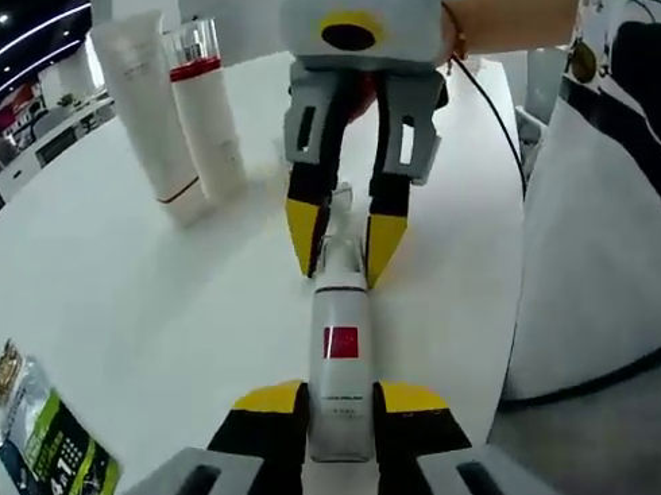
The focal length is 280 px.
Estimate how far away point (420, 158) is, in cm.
14.2
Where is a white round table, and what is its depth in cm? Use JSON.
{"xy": [132, 304], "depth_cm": 17.2}
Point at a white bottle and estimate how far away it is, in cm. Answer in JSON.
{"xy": [339, 363], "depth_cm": 11.4}
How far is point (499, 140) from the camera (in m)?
0.335
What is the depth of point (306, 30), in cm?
9.5
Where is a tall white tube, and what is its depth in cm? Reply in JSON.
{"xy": [146, 100], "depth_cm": 14.8}
